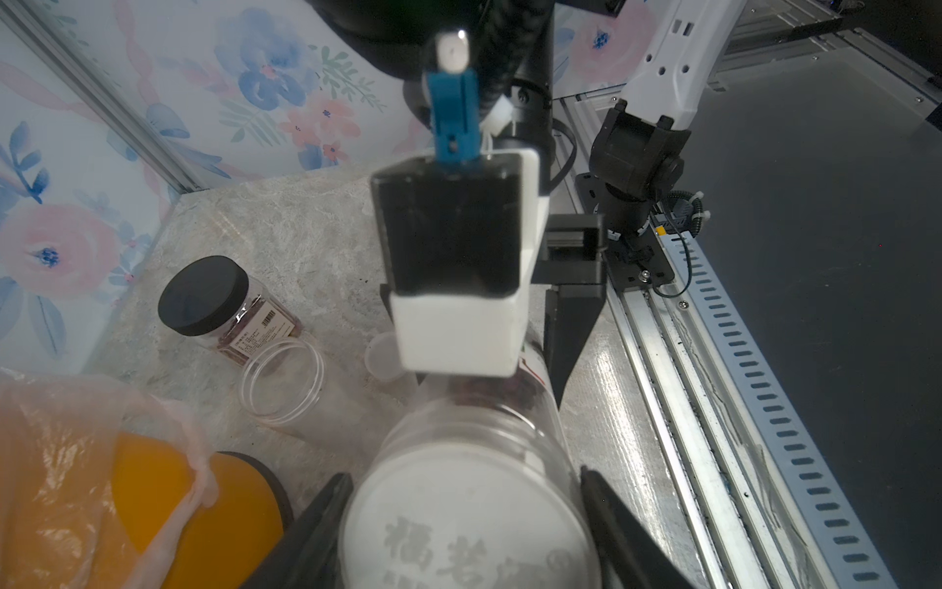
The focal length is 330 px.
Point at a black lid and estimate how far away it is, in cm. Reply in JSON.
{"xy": [204, 295], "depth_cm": 33.8}
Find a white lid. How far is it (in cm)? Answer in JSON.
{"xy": [459, 518], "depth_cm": 7.2}
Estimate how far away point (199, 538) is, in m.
0.219
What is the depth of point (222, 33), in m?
0.496
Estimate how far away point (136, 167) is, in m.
0.582
